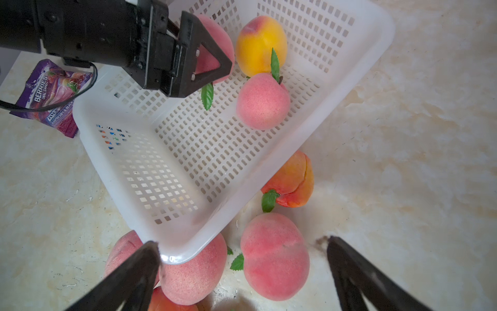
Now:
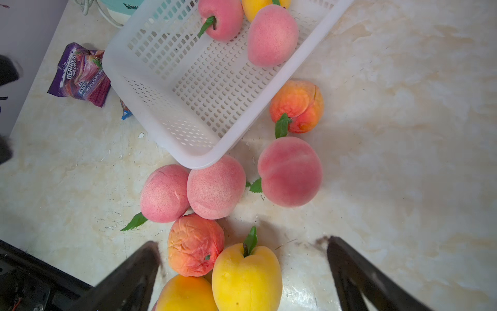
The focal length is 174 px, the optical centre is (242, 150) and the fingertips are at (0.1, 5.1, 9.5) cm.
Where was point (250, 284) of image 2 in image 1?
out of view
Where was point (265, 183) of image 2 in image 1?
[247, 271]
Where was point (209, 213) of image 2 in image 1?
[182, 301]
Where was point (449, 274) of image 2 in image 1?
out of view
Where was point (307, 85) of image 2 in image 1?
[297, 162]
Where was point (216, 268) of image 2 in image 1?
out of view
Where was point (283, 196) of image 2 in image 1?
[266, 293]
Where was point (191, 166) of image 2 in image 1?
[164, 258]
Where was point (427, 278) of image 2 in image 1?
out of view
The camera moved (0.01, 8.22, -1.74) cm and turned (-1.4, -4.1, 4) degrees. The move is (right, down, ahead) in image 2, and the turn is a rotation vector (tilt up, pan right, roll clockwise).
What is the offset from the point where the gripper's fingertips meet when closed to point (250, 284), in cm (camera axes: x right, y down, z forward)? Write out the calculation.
In image 1: out of view, so can't triangulate
Depth ≈ 18.1 cm
Right of the camera ≈ 0.8 cm
Down from the camera ≈ 13.0 cm
From the fingertips = (right, down, depth) - fingertips = (0.8, 13.0, 18.1) - (0.1, 5.1, 9.5) = (0.7, 7.9, 8.6) cm
If I closed now, would that point be between the fingertips? no
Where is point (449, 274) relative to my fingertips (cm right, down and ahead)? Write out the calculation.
In image 1: out of view, so can't triangulate
Depth ≈ 19.8 cm
Right of the camera ≈ 23.5 cm
Down from the camera ≈ 13.1 cm
From the fingertips = (right, down, depth) - fingertips = (23.5, 13.1, 19.8) - (0.1, 5.1, 9.5) = (23.4, 8.0, 10.3) cm
If I closed now, would that point be between the fingertips? no
